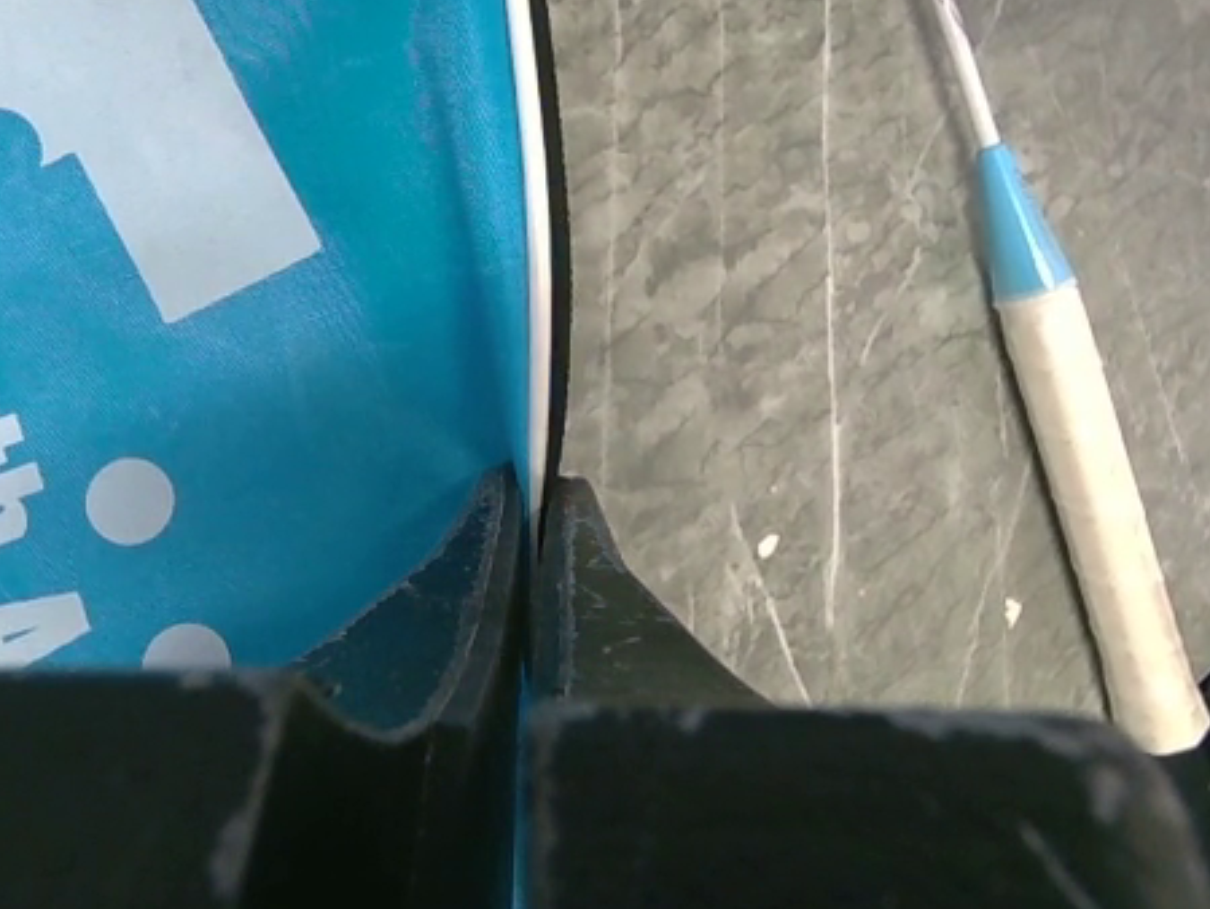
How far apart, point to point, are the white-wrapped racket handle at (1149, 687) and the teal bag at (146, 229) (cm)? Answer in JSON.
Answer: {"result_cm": 34.9}
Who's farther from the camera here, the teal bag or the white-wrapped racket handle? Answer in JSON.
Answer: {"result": "white-wrapped racket handle"}
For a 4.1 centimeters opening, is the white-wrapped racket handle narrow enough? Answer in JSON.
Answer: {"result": true}
